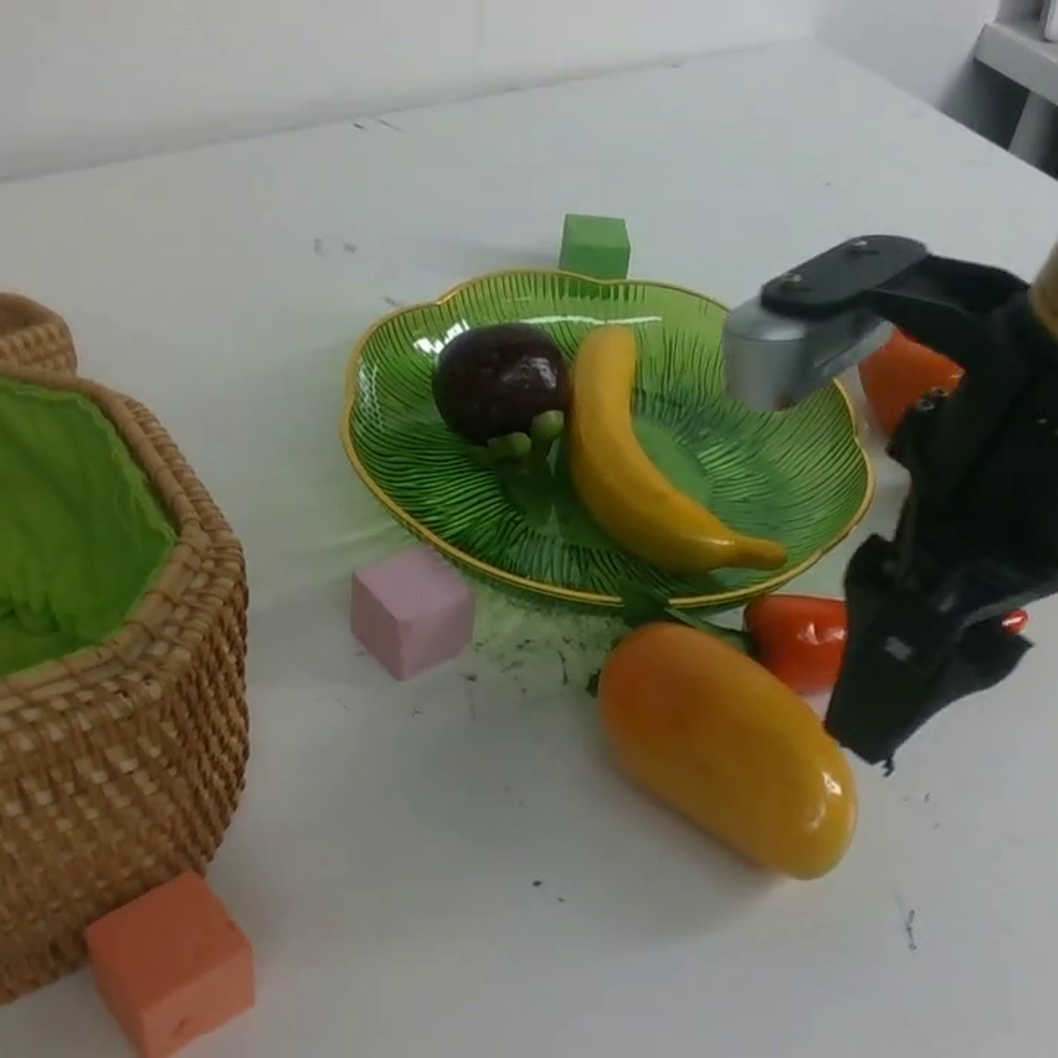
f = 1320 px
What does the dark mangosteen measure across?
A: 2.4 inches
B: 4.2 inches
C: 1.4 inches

A

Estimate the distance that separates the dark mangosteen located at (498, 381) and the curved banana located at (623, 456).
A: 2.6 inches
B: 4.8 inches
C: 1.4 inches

A

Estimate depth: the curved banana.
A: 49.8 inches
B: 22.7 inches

B

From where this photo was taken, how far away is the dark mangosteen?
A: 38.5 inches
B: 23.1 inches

B

